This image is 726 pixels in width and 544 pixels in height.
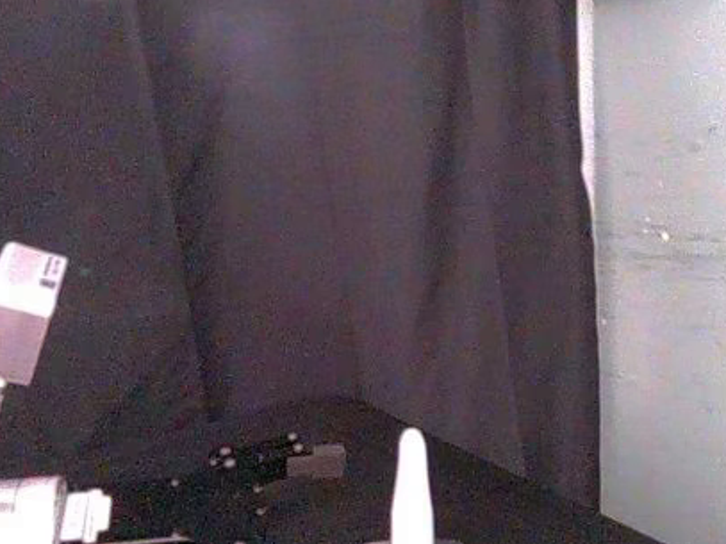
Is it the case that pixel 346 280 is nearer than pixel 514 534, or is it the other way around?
pixel 514 534

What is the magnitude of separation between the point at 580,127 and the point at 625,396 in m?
0.346

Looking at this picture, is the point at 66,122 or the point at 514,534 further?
the point at 66,122

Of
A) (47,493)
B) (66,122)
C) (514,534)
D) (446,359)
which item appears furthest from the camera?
(446,359)

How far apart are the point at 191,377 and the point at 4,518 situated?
499 mm

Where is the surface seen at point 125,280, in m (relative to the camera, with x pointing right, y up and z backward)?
(-0.259, -0.010, -0.768)

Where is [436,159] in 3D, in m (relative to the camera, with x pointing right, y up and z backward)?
(0.090, 0.138, -0.871)

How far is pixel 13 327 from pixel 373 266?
636 mm

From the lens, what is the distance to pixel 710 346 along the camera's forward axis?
2.569 ft

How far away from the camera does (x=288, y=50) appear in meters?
0.799

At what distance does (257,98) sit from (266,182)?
9.4cm

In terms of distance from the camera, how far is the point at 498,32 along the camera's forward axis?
851 mm

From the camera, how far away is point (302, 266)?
85.7 centimetres

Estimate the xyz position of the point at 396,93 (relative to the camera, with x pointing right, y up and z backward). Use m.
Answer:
(0.040, 0.212, -0.845)

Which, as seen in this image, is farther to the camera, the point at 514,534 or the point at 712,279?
the point at 712,279

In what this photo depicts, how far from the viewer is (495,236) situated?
0.896 metres

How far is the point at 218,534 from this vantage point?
343 millimetres

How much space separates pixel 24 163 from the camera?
0.711 m

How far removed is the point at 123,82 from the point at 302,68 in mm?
196

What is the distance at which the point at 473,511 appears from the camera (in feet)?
1.875

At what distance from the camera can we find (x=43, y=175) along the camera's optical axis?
719mm

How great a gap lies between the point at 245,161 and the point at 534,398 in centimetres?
47.2

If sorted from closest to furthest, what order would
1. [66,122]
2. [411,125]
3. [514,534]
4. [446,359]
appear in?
[514,534]
[66,122]
[411,125]
[446,359]
